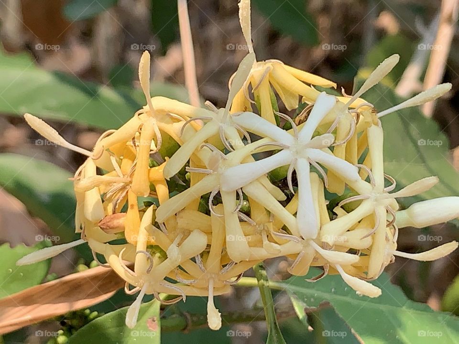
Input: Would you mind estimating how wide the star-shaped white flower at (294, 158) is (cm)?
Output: 2.0 centimeters.
